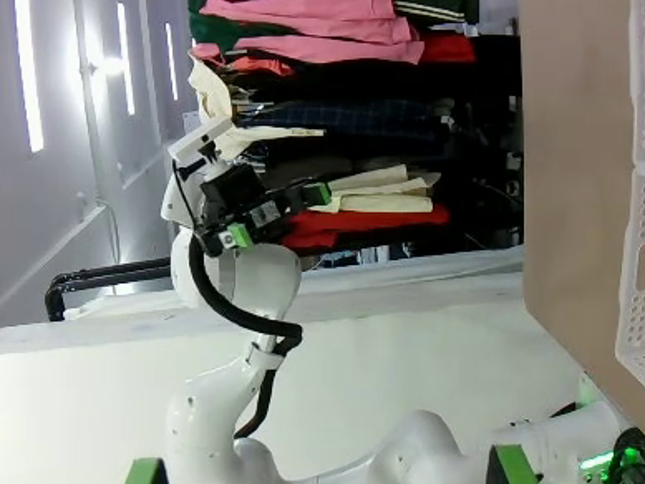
Distance from camera to the spot at (496,198) minus distance to the spot at (252,93): what is it (feet)? Return JSON.
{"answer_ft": 2.7}

Do you think the spot at (538,300) or the spot at (123,17) is closer to the camera? Return JSON.
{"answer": "spot at (538,300)"}

If you stretched a string from the spot at (161,275) straight to the spot at (538,300), how long would it be (feet)? Return JSON.
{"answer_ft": 4.8}

does the spot at (486,413) sit closer to the lens than the spot at (116,259) does
Return JSON.
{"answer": true}

